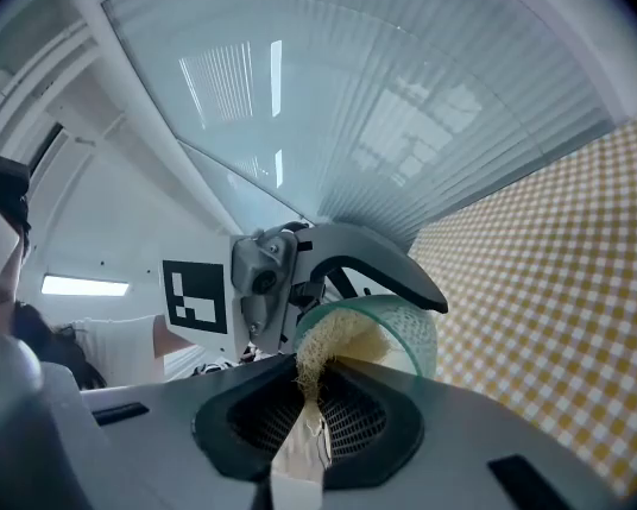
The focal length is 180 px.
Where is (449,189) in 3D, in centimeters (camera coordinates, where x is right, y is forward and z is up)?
(33.4, 39.2, 17.0)

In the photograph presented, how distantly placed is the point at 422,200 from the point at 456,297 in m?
0.338

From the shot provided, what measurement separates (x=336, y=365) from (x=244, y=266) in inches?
3.05

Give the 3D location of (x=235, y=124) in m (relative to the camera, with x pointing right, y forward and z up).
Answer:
(-0.336, 0.621, 0.550)

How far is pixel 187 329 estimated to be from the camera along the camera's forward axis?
0.112 m

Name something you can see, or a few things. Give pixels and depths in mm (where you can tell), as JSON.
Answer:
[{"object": "cup", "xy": [411, 326]}, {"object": "scrubber", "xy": [328, 334], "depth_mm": 96}]

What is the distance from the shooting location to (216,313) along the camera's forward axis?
10.9 centimetres

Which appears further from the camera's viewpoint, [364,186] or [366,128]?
[364,186]

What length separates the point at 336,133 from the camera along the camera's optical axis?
46.0 cm

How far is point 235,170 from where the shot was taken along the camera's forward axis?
1012 millimetres

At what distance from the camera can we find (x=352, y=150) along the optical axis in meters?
0.484

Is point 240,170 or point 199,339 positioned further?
point 240,170

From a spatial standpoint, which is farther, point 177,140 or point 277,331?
point 177,140

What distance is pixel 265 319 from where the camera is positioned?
0.125m

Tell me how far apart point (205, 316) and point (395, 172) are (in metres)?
0.538

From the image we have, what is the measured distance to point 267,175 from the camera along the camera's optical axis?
0.875 metres

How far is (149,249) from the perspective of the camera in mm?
1691

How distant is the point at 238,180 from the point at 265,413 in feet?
4.293
